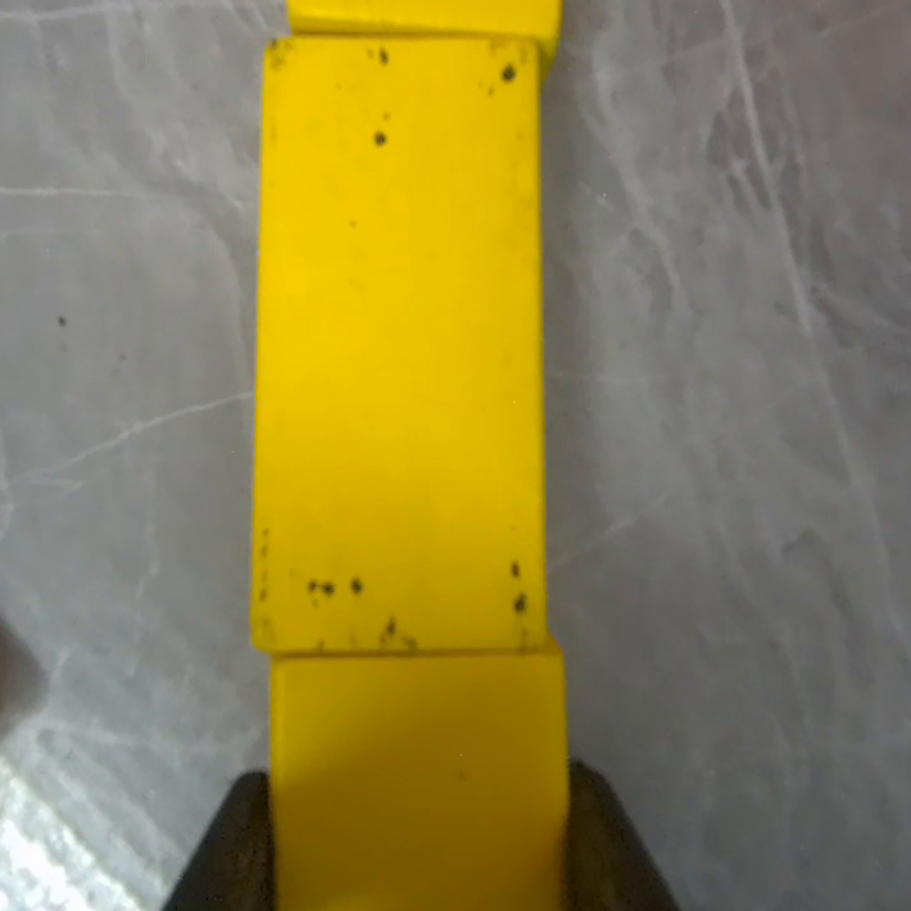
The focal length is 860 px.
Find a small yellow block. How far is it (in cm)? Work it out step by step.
Location: (420, 749)
Edges: (273, 833), (563, 827)
Size in the image = √((563 − 273)² + (833 − 827)²) = 290 px
Actual size ≈ 2.9 cm
Depth = focal length × actual size / size in the image = 860 × 2.9 / 290 = 8.6 cm
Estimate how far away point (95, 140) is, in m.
0.109
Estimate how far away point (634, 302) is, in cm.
10.7
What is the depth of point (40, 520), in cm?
10.4
